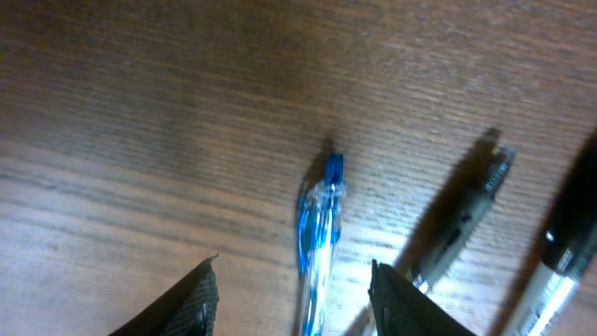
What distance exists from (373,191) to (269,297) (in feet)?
0.220

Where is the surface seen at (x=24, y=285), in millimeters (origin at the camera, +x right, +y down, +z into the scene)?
(-124, 54, 137)

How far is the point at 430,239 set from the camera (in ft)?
0.398

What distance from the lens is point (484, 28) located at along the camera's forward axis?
94mm

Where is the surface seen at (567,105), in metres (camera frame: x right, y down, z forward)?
(0.092, -0.021, 0.102)

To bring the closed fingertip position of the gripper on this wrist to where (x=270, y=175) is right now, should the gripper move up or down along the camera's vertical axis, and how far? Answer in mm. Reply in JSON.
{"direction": "up", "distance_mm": 31}

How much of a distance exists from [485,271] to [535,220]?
0.029m

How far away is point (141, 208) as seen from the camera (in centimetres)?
12.1

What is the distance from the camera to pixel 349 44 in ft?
0.318

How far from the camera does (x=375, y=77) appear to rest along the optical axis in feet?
0.329

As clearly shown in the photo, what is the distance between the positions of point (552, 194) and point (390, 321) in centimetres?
8.6

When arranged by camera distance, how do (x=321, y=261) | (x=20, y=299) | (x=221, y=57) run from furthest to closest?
(x=20, y=299), (x=321, y=261), (x=221, y=57)

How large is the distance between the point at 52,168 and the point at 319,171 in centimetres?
10.3

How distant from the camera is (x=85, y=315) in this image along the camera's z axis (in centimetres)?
14.3

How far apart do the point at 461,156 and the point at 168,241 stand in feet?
0.392

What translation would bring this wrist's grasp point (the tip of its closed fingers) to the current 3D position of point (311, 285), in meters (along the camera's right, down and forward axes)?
(0.007, 0.014, 0.031)

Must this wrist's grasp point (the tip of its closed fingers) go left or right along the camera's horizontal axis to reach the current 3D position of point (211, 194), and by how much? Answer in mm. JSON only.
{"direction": "left", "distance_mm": 33}

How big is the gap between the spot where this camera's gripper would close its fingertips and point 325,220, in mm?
27

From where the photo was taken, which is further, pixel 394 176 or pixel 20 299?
pixel 20 299

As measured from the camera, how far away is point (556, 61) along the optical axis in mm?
97

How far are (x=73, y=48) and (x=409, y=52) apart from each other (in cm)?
11.1

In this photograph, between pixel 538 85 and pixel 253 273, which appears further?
pixel 253 273

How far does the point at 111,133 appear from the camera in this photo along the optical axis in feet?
0.360

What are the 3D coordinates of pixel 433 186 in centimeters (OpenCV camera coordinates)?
(5.2, 0.7, 11.3)

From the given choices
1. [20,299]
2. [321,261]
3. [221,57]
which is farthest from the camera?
[20,299]

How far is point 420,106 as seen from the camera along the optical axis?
0.103m

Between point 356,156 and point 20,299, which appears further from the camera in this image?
point 20,299
